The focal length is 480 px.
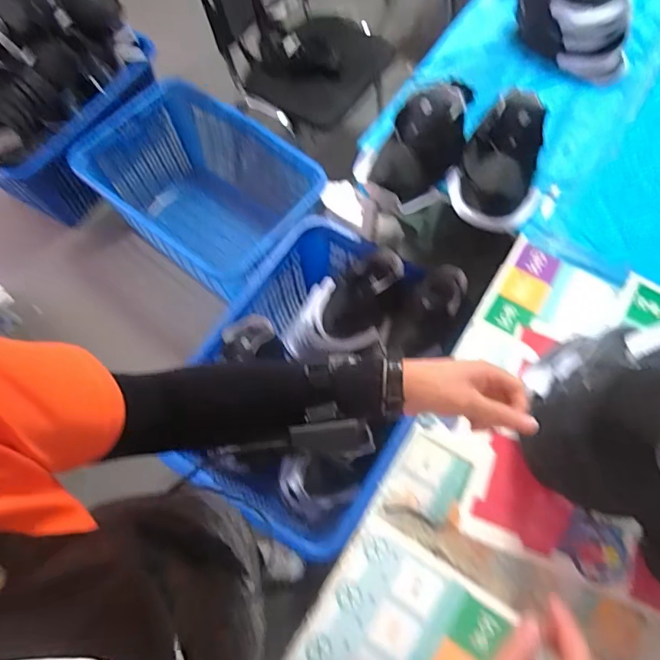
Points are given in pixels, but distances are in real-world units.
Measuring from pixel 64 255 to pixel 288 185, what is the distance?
33.86 inches

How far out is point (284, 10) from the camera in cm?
208.3

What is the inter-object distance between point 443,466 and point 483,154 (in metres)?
0.65

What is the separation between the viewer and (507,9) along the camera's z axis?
1262 mm

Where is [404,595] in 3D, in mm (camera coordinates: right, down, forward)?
(117, 416, 747)

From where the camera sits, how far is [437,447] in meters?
0.84

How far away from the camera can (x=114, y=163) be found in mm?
1710

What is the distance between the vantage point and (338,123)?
1.64 meters

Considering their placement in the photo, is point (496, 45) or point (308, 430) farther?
point (496, 45)

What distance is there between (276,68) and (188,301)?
2.891 feet

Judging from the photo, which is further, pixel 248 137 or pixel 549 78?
pixel 248 137

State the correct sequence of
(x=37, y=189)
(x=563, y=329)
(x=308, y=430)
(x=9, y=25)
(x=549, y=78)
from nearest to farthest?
(x=308, y=430) → (x=563, y=329) → (x=549, y=78) → (x=9, y=25) → (x=37, y=189)

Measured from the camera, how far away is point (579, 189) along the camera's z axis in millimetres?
1073

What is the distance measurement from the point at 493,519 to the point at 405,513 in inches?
5.79

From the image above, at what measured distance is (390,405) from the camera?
474mm

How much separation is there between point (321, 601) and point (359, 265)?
32.62 inches

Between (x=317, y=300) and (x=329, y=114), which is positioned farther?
(x=329, y=114)

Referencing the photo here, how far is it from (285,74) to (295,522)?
4.786 feet

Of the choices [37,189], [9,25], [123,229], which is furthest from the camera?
[123,229]

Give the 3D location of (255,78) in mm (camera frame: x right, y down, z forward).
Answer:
(-253, -860, 1628)

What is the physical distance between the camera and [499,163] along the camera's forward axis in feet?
3.30

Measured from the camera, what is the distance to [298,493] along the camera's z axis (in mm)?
1406

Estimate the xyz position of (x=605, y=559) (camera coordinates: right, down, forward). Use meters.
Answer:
(0.449, 0.374, 0.777)
